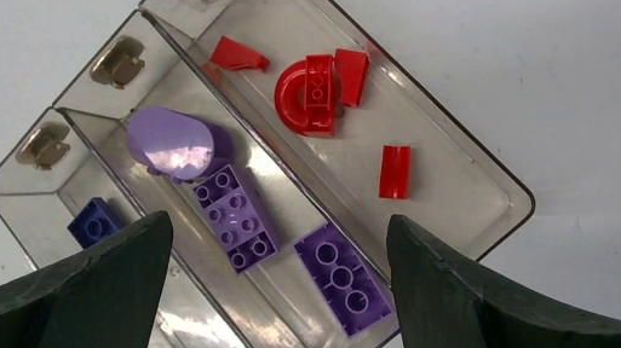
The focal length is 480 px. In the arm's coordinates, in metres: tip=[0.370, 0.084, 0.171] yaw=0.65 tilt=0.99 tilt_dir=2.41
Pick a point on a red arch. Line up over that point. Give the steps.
Red arch: pixel (306, 96)
Going straight down, the gripper lands at: (341, 218)
Error right in the picture ≈ -0.026 m
Error up in the picture ≈ 0.071 m
Picture right, in the arm's axes = (cos(yaw), sin(yaw)) = (cos(0.65), sin(0.65)) = (0.796, 0.605)
Picture up, in the arm's axes = (-sin(yaw), cos(yaw)) = (-0.605, 0.796)
Move = error right * picture right + error up * picture up = -0.026 * (0.796, 0.605) + 0.071 * (-0.605, 0.796) = (-0.064, 0.041) m
New position = tip + move = (0.370, 0.084) + (-0.064, 0.041) = (0.306, 0.125) m
Distance to move = sqrt((-0.064)^2 + 0.041^2) = 0.076 m
Lined up before moving (within 0.02 m)? 0.076 >= 0.02, so no
